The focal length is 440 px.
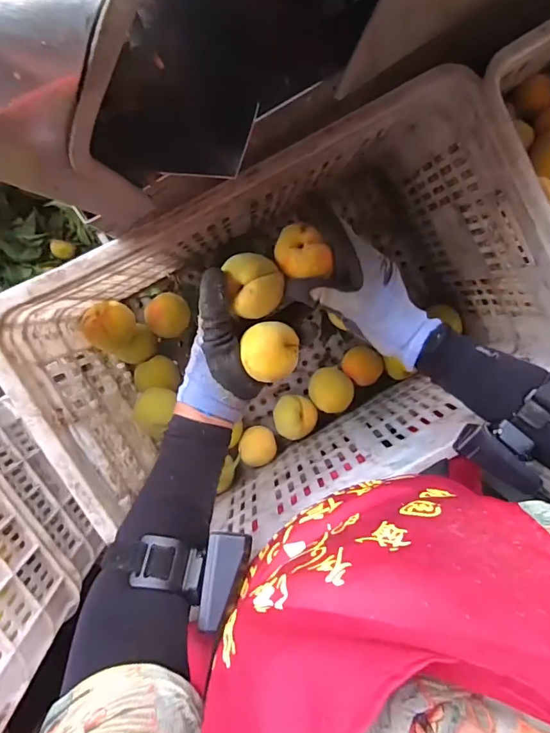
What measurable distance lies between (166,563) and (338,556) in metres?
0.158

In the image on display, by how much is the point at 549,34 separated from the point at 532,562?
1.602 feet

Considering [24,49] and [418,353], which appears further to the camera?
[418,353]

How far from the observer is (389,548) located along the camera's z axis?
0.261 m

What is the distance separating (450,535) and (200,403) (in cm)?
24.7

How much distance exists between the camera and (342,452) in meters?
0.558

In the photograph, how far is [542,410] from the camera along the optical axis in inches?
14.04

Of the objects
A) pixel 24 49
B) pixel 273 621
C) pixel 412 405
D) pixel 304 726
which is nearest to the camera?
pixel 24 49

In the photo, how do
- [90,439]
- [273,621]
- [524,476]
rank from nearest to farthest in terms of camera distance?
1. [273,621]
2. [524,476]
3. [90,439]

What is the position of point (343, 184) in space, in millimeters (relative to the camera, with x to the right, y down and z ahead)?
(106, -281, 651)

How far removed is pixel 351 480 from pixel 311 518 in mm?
137

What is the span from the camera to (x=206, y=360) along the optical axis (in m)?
0.418

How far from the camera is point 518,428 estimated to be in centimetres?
36.7

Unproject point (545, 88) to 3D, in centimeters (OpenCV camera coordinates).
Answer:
(38.8, -39.9, 57.5)

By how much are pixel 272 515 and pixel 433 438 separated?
200 mm

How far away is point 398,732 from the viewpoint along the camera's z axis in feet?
0.610

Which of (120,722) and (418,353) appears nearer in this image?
(120,722)

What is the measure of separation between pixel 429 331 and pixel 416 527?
18.5 cm

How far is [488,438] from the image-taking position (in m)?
0.369

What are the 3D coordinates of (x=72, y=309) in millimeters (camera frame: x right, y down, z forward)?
(-247, -72, 557)

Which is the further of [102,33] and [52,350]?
[52,350]

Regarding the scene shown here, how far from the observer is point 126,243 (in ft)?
1.322

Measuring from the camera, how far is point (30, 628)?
0.624 metres
